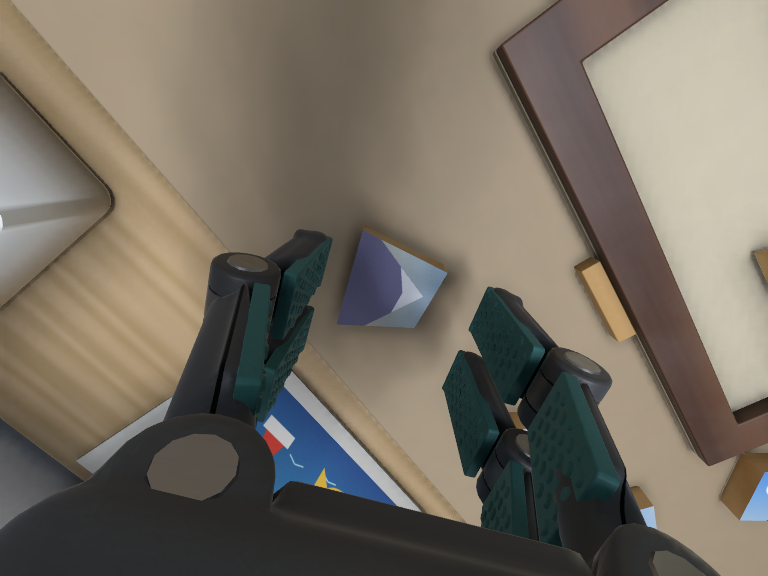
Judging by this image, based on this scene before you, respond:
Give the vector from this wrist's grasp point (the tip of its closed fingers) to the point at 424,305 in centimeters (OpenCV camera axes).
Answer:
(1.8, -0.9, 5.0)

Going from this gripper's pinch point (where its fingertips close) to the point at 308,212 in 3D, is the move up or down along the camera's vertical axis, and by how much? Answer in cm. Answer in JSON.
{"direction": "up", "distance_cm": 5.6}

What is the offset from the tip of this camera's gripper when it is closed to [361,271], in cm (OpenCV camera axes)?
(-1.4, -2.6, 4.4)

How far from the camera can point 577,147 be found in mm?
151

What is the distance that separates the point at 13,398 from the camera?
0.780ft

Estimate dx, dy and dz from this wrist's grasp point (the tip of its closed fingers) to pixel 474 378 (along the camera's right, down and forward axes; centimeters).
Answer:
(3.1, 1.6, 0.1)

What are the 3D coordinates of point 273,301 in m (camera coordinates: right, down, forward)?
(-0.027, 0.003, 0.086)

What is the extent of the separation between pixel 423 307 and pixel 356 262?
41 mm

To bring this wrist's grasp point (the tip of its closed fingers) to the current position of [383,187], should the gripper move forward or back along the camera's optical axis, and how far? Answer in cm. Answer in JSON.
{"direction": "forward", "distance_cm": 4.4}

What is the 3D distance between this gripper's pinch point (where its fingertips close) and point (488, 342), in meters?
0.034

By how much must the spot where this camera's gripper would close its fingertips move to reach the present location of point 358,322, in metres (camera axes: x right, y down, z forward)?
(-0.016, 0.000, 0.054)

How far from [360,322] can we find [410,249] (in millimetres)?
46

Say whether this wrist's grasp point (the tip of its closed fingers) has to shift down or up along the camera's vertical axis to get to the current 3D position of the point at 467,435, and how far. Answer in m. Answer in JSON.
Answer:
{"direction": "down", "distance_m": 0.031}

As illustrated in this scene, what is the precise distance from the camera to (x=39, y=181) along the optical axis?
0.151m

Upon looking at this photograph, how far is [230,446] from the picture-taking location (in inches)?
1.49

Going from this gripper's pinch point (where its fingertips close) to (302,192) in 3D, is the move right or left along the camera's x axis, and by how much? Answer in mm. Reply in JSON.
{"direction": "left", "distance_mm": 43}

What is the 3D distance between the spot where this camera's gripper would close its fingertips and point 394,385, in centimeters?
9.7

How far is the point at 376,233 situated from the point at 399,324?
1.90 inches

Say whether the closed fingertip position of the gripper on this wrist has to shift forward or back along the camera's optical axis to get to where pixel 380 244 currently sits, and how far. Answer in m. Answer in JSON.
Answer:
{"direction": "forward", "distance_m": 0.039}

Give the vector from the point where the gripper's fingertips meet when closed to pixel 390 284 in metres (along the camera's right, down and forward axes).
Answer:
(0.001, -0.020, 0.046)
